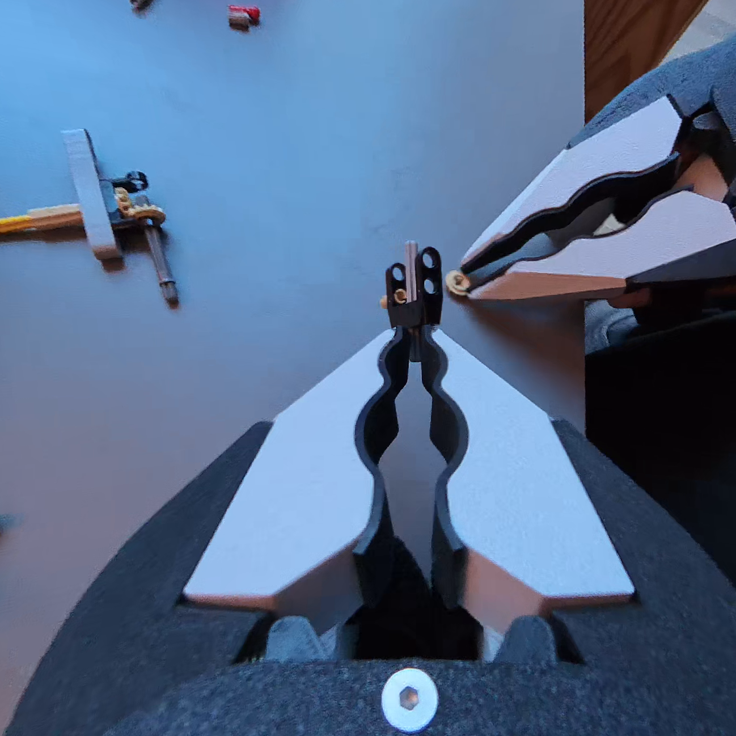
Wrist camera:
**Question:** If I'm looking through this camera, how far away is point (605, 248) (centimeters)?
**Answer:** 17.2 cm

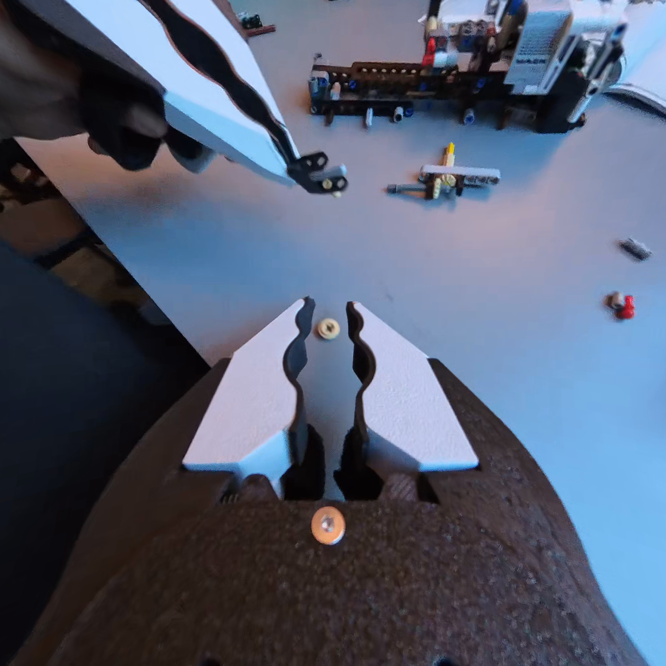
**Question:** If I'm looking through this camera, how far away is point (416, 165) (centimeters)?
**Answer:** 21.8 cm

